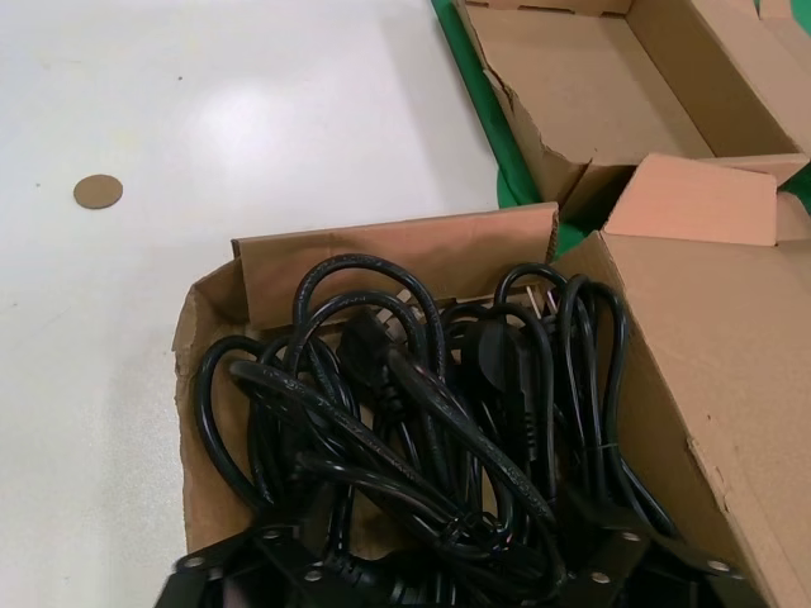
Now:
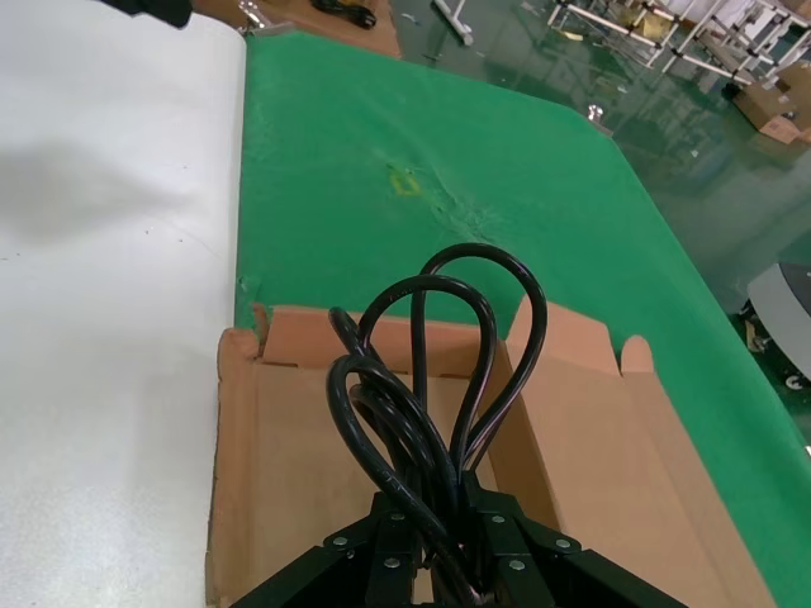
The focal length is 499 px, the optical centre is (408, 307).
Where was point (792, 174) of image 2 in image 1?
out of view
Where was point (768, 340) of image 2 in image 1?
out of view
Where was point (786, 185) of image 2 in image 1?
out of view
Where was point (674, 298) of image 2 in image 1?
out of view
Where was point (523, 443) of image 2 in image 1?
[692, 30]
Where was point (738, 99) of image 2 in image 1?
out of view
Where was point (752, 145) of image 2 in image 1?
out of view
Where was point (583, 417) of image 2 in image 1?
[736, 28]
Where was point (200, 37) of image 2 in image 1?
out of view
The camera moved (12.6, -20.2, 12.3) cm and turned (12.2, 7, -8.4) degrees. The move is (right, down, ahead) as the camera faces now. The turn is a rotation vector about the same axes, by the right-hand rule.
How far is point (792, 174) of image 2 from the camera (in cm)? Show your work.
Match in image 1: out of view, so can't triangulate
Depth by eye ≈ 372.8 cm
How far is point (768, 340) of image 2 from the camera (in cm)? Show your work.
Match in image 1: out of view, so can't triangulate
Depth by eye ≈ 198.5 cm
